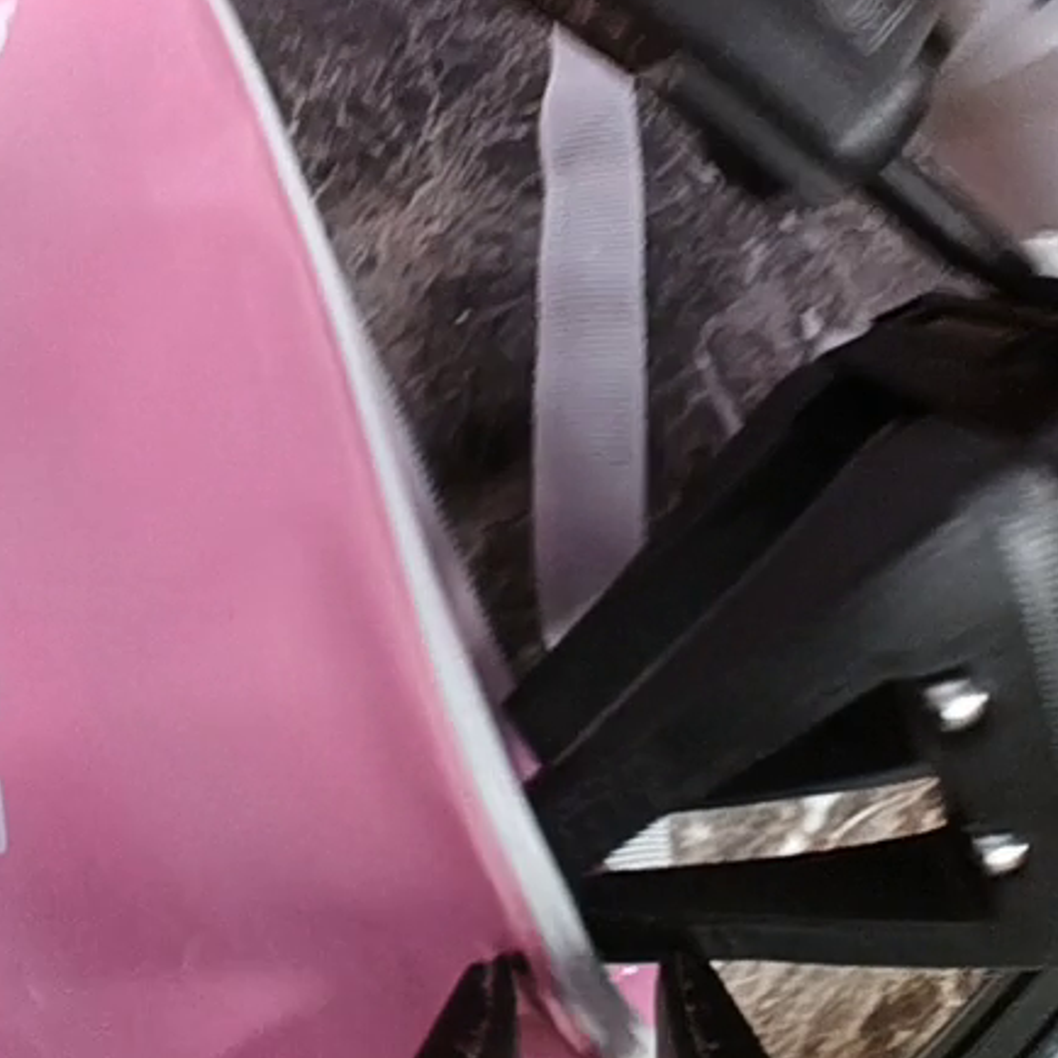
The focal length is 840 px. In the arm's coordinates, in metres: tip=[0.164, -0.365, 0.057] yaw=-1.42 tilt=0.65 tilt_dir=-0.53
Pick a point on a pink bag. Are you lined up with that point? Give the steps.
Pink bag: at (176, 837)
Where the gripper would land, going straight down: (571, 977)
Offset right in the image ≈ -0.048 m
Offset up in the image ≈ 0.014 m
Image right, in the arm's axes = (cos(yaw), sin(yaw)) = (cos(-1.42), sin(-1.42)) = (0.150, -0.989)
Image up, in the arm's axes = (-sin(yaw), cos(yaw)) = (0.989, 0.150)
Move = offset right × image right + offset up × image up = -0.048 × (0.150, -0.989) + 0.014 × (0.989, 0.150) = (0.007, 0.050) m
New position = tip + move = (0.164, -0.365) + (0.007, 0.050) = (0.171, -0.315) m
Distance to move = √(0.007² + 0.050²) = 0.050 m
Lined up (within 0.02 m)? 0.050 ≥ 0.02, so no
